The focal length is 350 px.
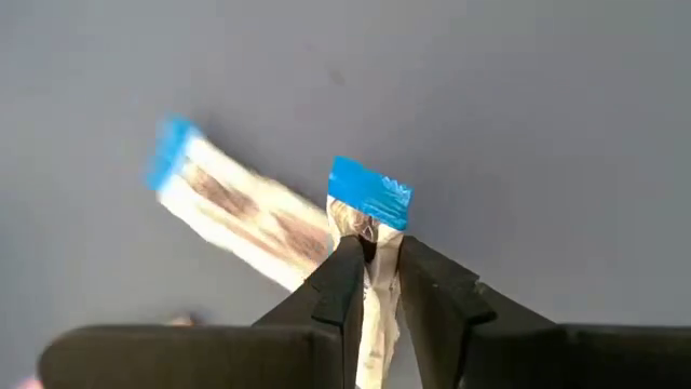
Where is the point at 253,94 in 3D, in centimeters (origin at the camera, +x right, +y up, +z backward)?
(-3.7, 4.0, -13.5)

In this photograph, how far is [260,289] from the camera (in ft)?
0.486

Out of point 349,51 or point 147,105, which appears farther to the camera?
point 147,105

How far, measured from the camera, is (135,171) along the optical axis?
0.498ft

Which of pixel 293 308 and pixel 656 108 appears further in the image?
pixel 656 108

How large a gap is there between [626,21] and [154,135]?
6.86 inches

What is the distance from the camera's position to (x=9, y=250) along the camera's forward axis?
17.5cm

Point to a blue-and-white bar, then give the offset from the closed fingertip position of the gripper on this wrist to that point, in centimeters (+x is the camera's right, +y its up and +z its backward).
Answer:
(369, 211), offset (-0.4, 1.5, 1.3)

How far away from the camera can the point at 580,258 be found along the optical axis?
12.0cm

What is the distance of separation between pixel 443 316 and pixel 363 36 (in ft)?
0.322

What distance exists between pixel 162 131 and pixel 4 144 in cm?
8.7

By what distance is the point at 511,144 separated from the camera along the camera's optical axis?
11.9 centimetres

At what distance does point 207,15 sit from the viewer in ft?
0.438

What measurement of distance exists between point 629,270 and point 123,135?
202 millimetres

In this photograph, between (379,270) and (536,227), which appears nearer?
(379,270)

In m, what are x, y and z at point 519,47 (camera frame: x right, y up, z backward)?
(0.056, 0.049, -0.113)

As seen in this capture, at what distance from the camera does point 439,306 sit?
0.069 metres

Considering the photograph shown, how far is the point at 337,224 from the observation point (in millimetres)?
106
